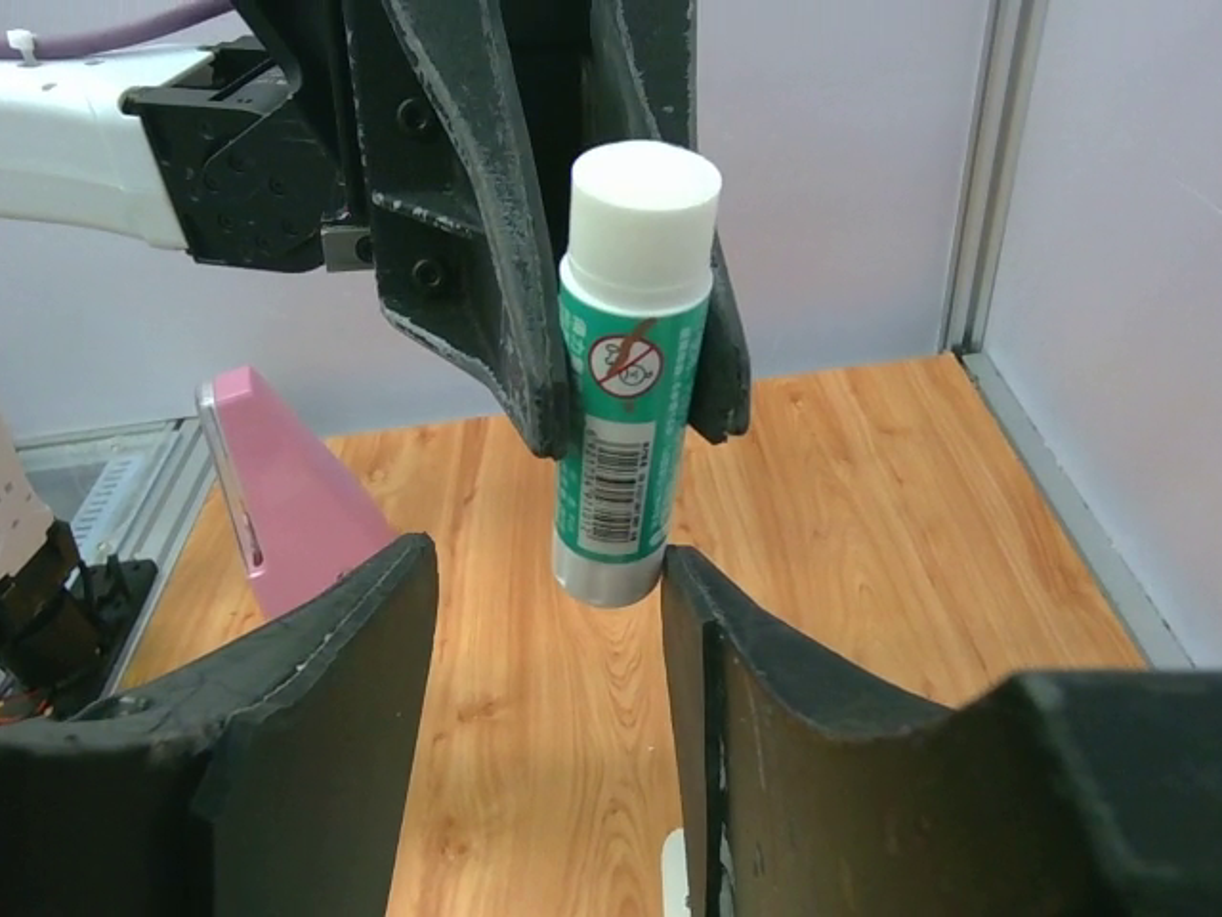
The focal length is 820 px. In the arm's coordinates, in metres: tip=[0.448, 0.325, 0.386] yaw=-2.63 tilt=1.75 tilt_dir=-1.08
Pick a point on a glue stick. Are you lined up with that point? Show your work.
Glue stick: at (636, 266)
Spot straight below the gripper: (547, 552)
Error right in the image ≈ 0.020 m
Error up in the image ≈ -0.019 m (measured in the arm's xy plane; from this camera angle, the point appears above the landing spot)
Image right, in the arm's axes = (cos(yaw), sin(yaw)) = (cos(-2.63), sin(-2.63)) = (-0.872, -0.490)
Image up, in the arm's axes = (-sin(yaw), cos(yaw)) = (0.490, -0.872)
Move = error right * image right + error up * image up = 0.020 * (-0.872, -0.490) + (-0.019) * (0.490, -0.872) = (-0.027, 0.007) m
Goal = tip + move = (0.448, 0.325) + (-0.027, 0.007) = (0.421, 0.332) m
Distance to move = sqrt((-0.027)^2 + 0.007^2) = 0.028 m
Lined up (within 0.02 m)? 0.028 >= 0.02, so no
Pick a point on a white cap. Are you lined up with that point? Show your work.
White cap: at (646, 186)
Spot straight below the gripper: (547, 552)
Error right in the image ≈ 0.023 m
Error up in the image ≈ -0.015 m (measured in the arm's xy plane; from this camera angle, the point appears above the landing spot)
Image right, in the arm's axes = (cos(yaw), sin(yaw)) = (cos(-2.63), sin(-2.63)) = (-0.872, -0.490)
Image up, in the arm's axes = (-sin(yaw), cos(yaw)) = (0.490, -0.872)
Move = error right * image right + error up * image up = 0.023 * (-0.872, -0.490) + (-0.015) * (0.490, -0.872) = (-0.027, 0.002) m
Goal = tip + move = (0.448, 0.325) + (-0.027, 0.002) = (0.421, 0.327) m
Distance to move = sqrt((-0.027)^2 + 0.002^2) = 0.027 m
Lined up (within 0.02 m)? 0.027 >= 0.02, so no
